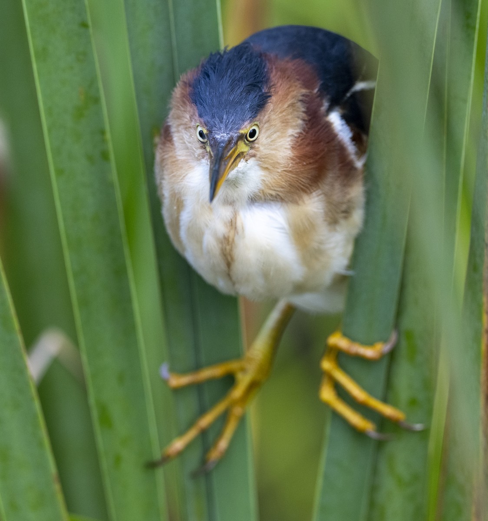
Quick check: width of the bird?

0.079 meters

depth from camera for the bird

0.378 meters

